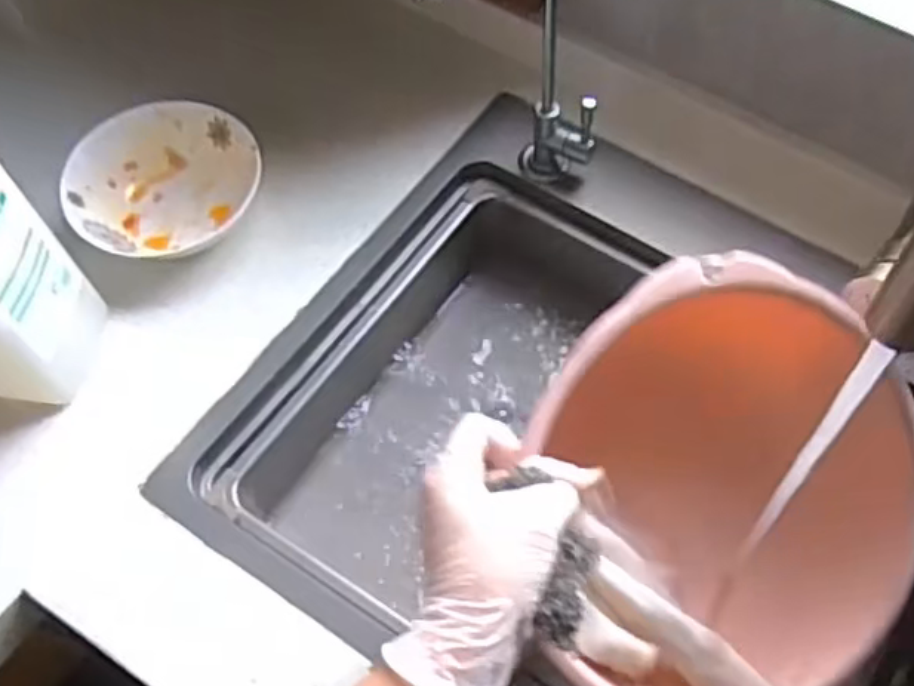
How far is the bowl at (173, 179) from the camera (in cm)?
68.2
